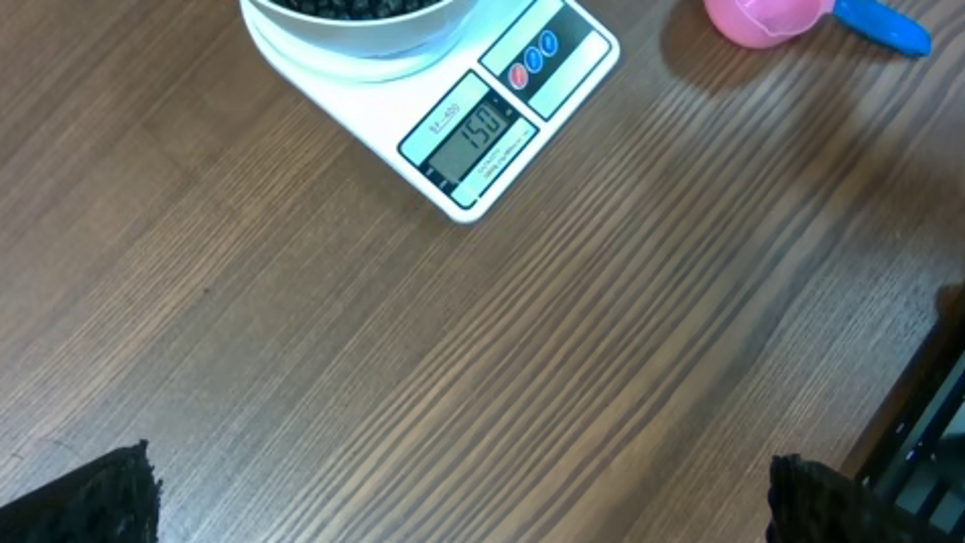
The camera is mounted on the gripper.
Question: sideways + vertical offset from gripper axis to the white bowl at column 346, row 39
In centimetres, please.
Answer: left 6.5 cm; up 2.4 cm

Question: In this image, is the scale at column 460, row 106 less than 80 cm from the tips of the fingers? Write 1 for yes and 0 for no.
Answer: 1

Question: How much farther forward along the gripper's axis is the white bowl at column 346, row 39 than the fingertips? In centimetres, please.
Answer: 26.7 cm

